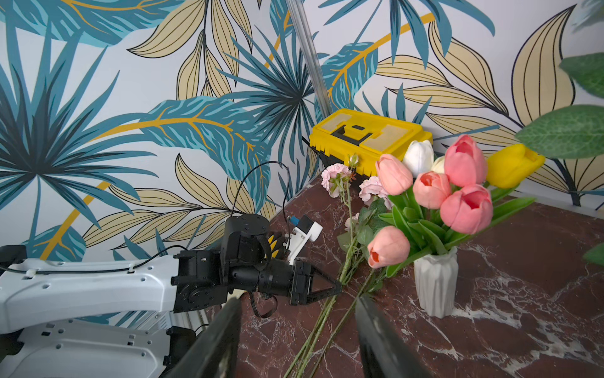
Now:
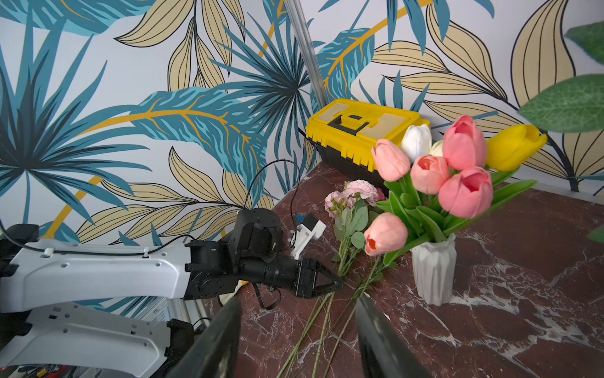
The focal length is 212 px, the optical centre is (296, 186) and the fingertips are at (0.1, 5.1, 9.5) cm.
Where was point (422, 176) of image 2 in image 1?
[424, 192]
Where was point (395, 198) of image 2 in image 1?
[398, 211]
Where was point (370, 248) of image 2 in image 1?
[373, 260]
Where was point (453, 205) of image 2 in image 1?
[454, 221]
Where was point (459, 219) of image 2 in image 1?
[460, 234]
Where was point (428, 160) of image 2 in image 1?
[430, 177]
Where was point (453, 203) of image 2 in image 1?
[454, 219]
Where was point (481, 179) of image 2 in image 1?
[482, 196]
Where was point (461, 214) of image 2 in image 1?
[462, 230]
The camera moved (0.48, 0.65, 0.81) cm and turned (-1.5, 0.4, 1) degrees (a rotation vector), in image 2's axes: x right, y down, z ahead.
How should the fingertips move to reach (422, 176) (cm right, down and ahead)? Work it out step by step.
In image 1: (424, 192)
Lens distortion: small
Corrected for the turn = (424, 192) rotated by (1.5, -0.4, -1) degrees = (422, 184)
Parallax in y = 184 - 176 = 8 px, too small to triangulate
Depth ~ 20.2 cm
Right of the camera = (x - centre x) * depth / focal length = (422 - 296) * 20.2 / 212 = 12.0 cm
Down from the camera = (y - centre y) * depth / focal length = (176 - 186) * 20.2 / 212 = -1.0 cm
From the fingertips = (right, down, depth) - fingertips = (12.0, -1.0, 20.2) - (0.1, 5.1, 9.5) = (11.9, -6.1, 10.7) cm
Would closing now pinch that exact spot? no
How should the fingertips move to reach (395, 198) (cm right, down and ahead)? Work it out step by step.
In image 1: (398, 211)
Lens distortion: small
Corrected for the turn = (398, 211) rotated by (1.5, -0.4, -1) degrees = (396, 204)
Parallax in y = 204 - 198 = 6 px, too small to triangulate
Depth ~ 23.7 cm
Right of the camera = (x - centre x) * depth / focal length = (395 - 296) * 23.7 / 212 = 11.1 cm
Down from the camera = (y - centre y) * depth / focal length = (198 - 186) * 23.7 / 212 = 1.3 cm
From the fingertips = (right, down, depth) - fingertips = (11.1, 1.3, 23.7) - (0.1, 5.1, 9.5) = (11.0, -3.8, 14.2) cm
Would closing now pinch that exact spot? no
